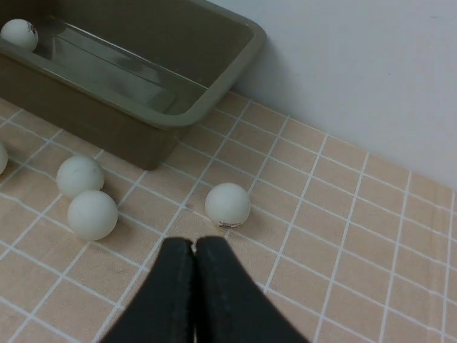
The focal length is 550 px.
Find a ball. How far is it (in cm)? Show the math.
Location: (94, 206)
Edge pixels: (67, 215), (117, 215)
Span in the image = 117 - 67 = 50 px
True span ≈ 3.9 cm
Depth = focal length × true span / span in the image = 550 × 3.9 / 50 = 42.9 cm
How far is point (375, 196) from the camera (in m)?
0.560
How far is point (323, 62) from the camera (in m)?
0.593
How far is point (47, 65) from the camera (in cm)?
46.4
